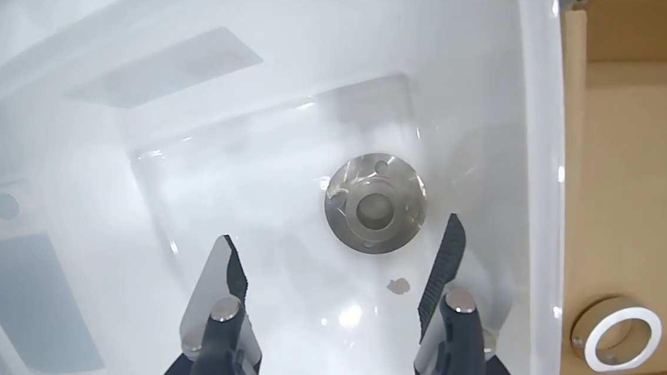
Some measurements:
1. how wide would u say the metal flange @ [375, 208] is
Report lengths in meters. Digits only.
0.061
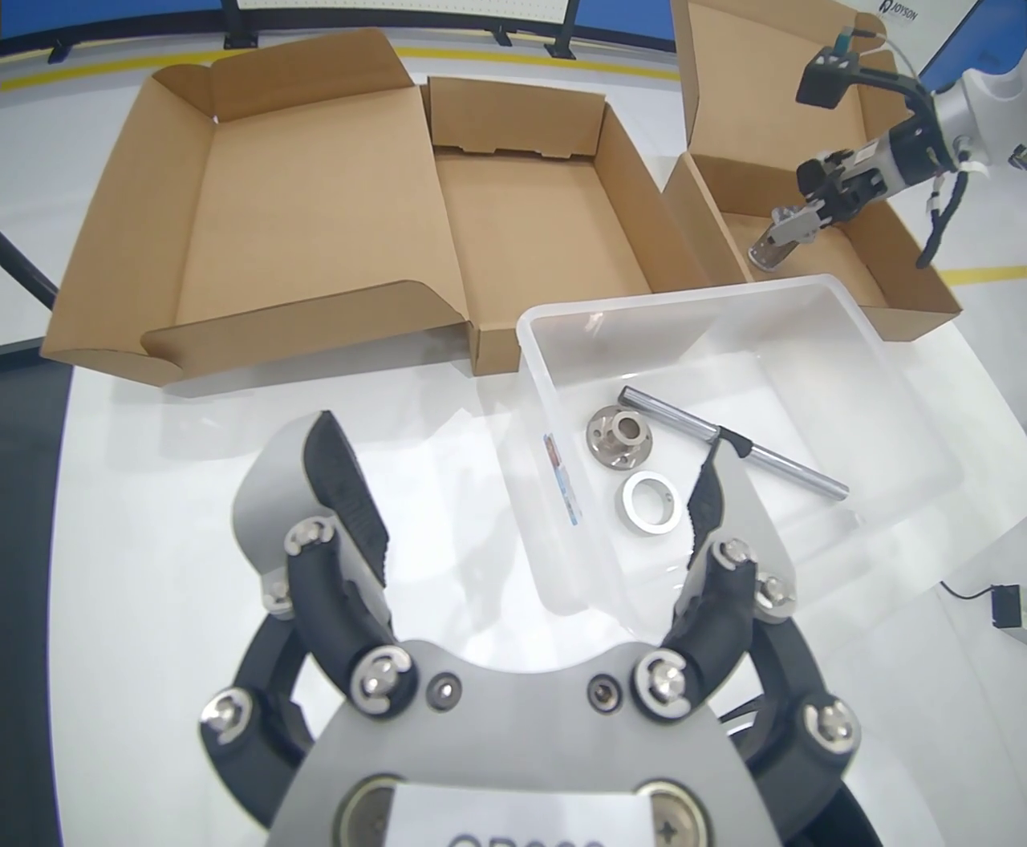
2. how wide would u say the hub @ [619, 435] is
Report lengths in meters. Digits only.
0.056
